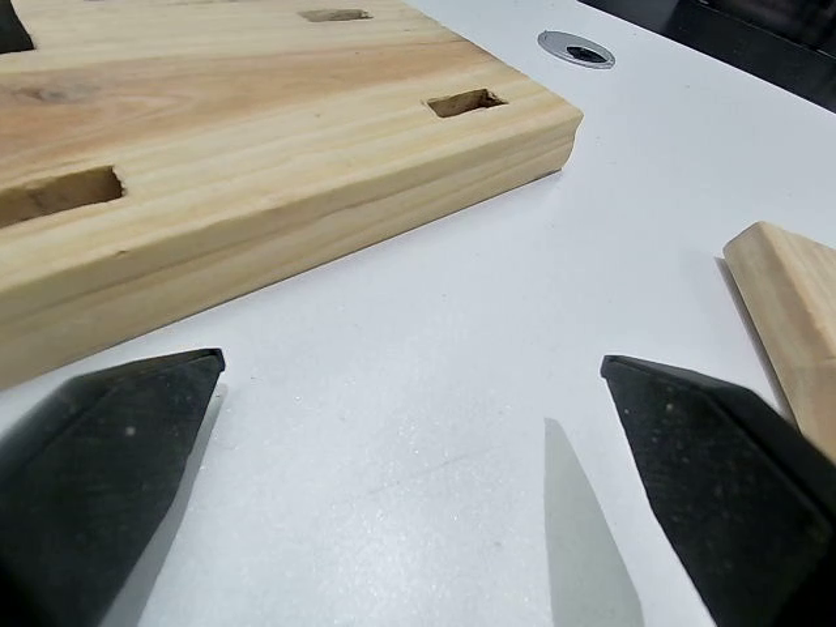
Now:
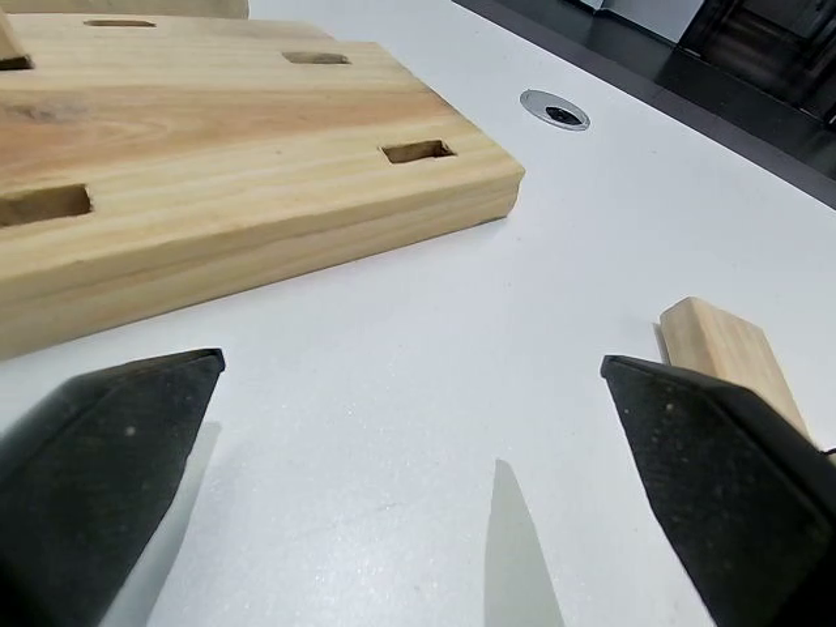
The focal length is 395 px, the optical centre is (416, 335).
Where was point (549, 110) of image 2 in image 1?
[570, 50]
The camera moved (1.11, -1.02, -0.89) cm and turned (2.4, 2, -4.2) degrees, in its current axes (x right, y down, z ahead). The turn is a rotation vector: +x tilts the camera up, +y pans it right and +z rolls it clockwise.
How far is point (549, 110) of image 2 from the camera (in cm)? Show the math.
In image 1: (570, 50)
Lens distortion: small
Without the rotation = (570, 50) rotated by (-2.4, -2, 4.2) degrees = (569, 89)
Parallax in y = 89 − 110 = -21 px
Pixels from centre = 89 − 335 = -246 px
Depth = (focal length × move down − pixels from centre × move ahead) ÷ parallax = (395 × (-1.02) − (-246) × (-0.89)) ÷ (-21) = (-402.9 − 218.94) ÷ (-21) = -621.84 ÷ (-21) = 29.6 cm
